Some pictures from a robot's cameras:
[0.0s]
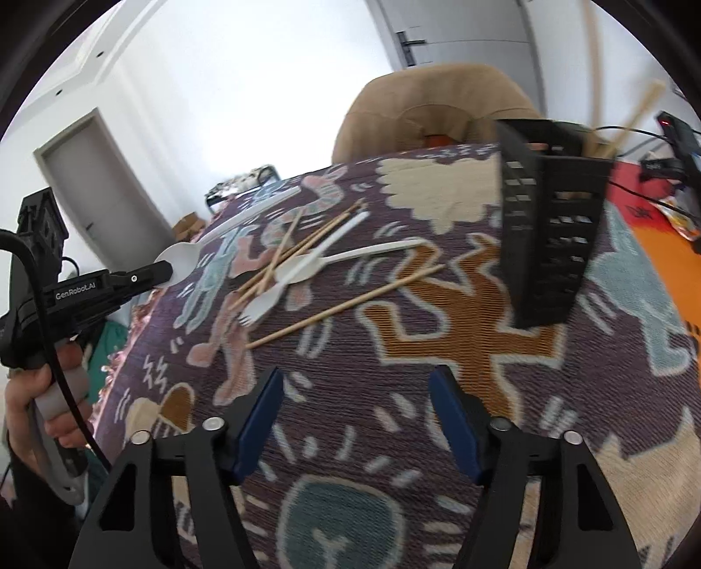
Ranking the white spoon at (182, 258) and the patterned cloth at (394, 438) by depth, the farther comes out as the white spoon.
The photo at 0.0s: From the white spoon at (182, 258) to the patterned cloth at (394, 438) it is 21.6 centimetres.
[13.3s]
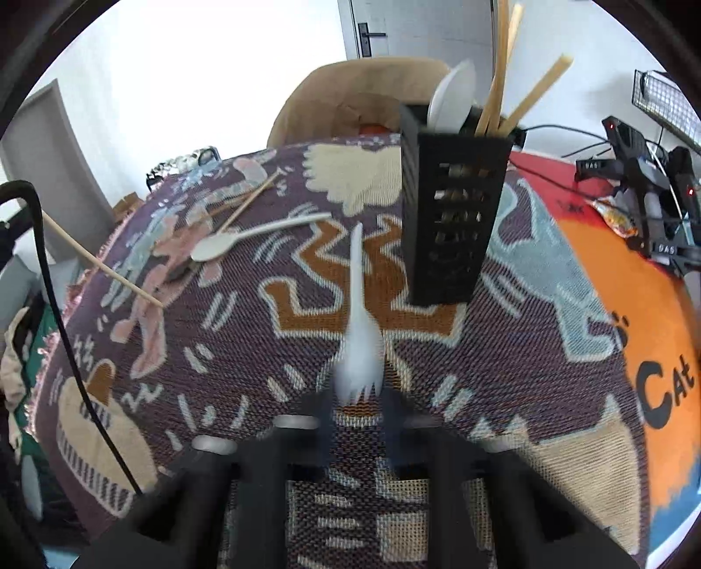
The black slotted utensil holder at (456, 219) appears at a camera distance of 12.9 centimetres.
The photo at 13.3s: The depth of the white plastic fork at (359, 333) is 17.4 centimetres.
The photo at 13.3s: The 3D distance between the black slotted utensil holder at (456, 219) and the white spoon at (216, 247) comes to 22.9 centimetres.
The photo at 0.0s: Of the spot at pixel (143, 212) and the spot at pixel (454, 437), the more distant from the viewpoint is the spot at pixel (143, 212).
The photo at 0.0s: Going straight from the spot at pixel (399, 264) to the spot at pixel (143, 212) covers 278.7 centimetres.
